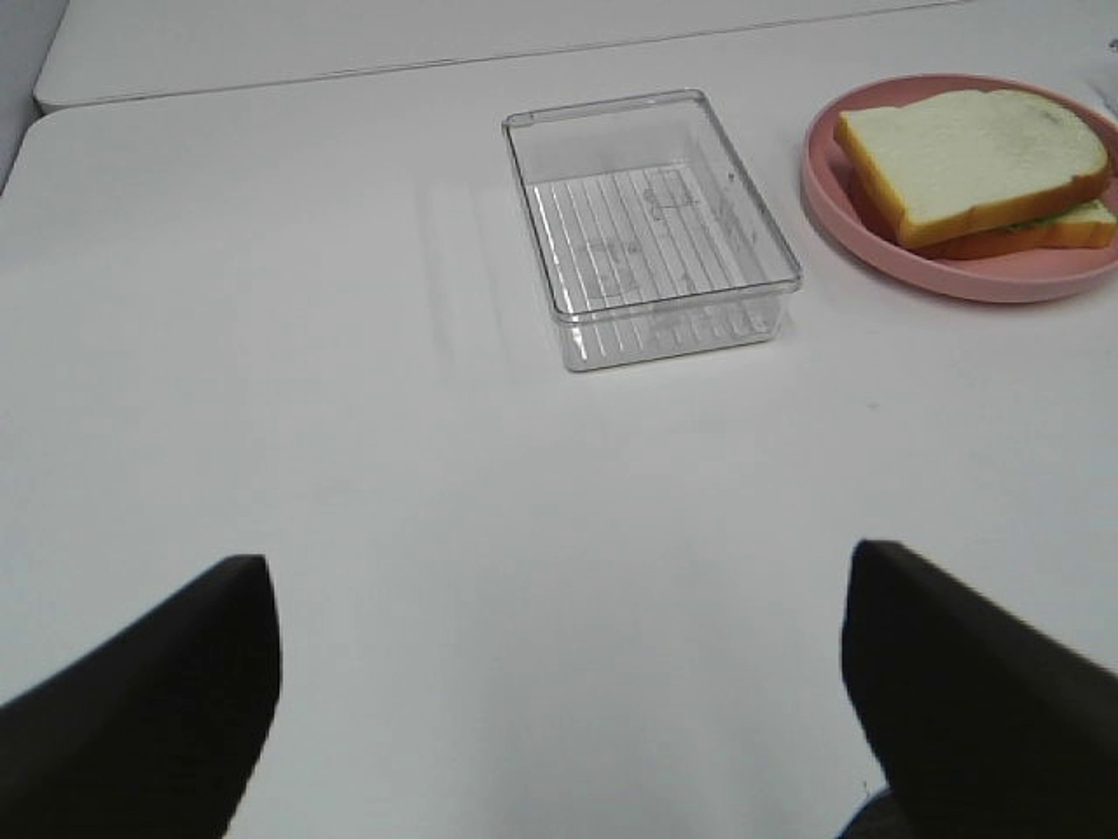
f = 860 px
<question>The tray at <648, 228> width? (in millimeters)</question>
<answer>Just about 140 millimeters.</answer>
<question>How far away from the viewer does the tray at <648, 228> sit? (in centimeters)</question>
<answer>Somewhere near 55.4 centimeters.</answer>
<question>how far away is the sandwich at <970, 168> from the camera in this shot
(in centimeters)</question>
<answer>50.4 centimeters, roughly.</answer>
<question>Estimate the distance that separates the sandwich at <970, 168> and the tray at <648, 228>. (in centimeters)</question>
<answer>roughly 18.9 centimeters</answer>
